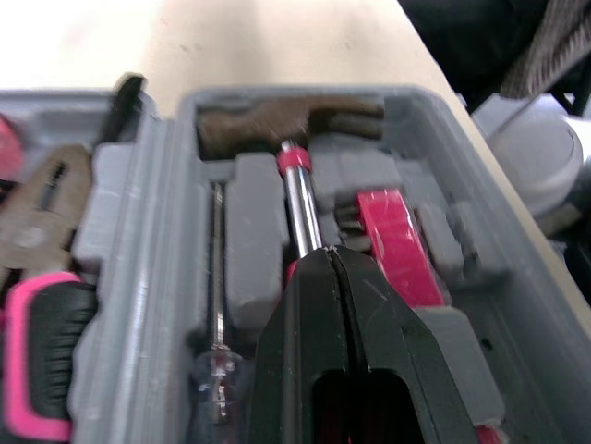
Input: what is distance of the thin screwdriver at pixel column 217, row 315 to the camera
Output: Roughly 103mm
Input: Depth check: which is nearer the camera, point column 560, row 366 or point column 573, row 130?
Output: Point column 560, row 366
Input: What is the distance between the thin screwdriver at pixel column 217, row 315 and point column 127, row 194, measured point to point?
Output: Roughly 52mm
